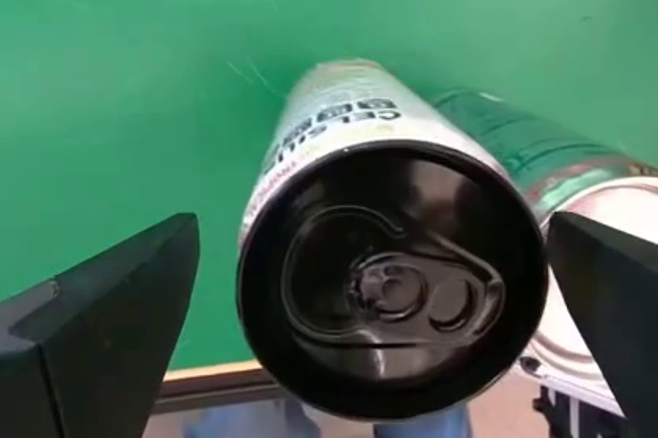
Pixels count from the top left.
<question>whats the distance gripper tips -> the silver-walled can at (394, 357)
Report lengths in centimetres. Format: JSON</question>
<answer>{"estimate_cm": 2.3}</answer>
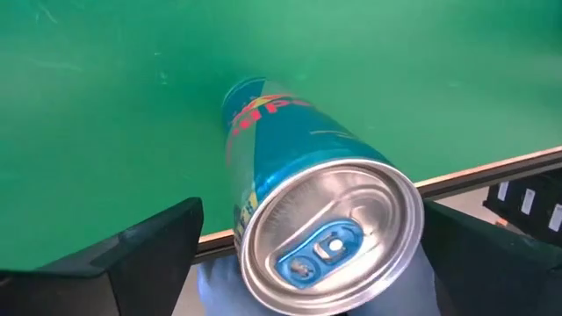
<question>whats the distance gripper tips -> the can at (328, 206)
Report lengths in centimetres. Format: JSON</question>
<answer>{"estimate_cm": 2.5}</answer>
